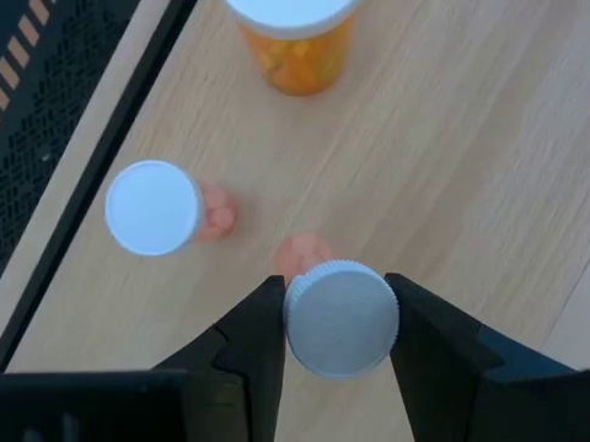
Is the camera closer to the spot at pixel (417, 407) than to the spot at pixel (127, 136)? yes
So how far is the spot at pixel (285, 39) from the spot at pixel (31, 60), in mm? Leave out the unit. 532
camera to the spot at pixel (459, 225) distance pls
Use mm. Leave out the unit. 162
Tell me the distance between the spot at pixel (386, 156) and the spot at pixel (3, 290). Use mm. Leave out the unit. 205
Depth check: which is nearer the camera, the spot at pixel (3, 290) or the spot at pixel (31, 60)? spot at pixel (3, 290)
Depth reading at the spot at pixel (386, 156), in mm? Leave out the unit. 163
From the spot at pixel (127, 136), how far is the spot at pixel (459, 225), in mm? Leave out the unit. 143
